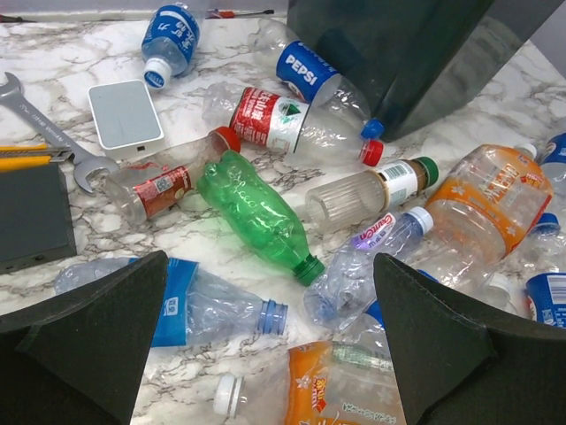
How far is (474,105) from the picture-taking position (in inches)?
22.32

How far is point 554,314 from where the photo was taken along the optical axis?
0.36m

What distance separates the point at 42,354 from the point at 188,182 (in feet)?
0.97

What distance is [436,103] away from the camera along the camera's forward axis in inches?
17.80

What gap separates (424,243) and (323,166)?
0.15m

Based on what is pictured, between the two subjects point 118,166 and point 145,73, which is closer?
point 118,166

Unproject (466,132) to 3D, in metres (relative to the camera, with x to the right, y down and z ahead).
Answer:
(0.279, -0.131, 0.532)

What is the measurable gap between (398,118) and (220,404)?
0.37 meters

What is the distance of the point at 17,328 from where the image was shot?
0.07 meters

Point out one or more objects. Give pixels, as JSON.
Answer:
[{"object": "clear blue-labelled bottle", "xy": [190, 305]}]

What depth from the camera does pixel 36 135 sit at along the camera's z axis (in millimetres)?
401

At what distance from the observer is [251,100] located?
1.346ft

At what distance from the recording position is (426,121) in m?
0.50

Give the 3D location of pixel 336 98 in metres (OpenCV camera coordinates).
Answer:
(0.066, -0.155, 0.455)

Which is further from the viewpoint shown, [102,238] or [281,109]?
[281,109]

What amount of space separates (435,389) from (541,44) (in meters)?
0.87

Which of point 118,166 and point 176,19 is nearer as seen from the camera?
point 118,166

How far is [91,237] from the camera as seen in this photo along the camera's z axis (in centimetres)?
35.5
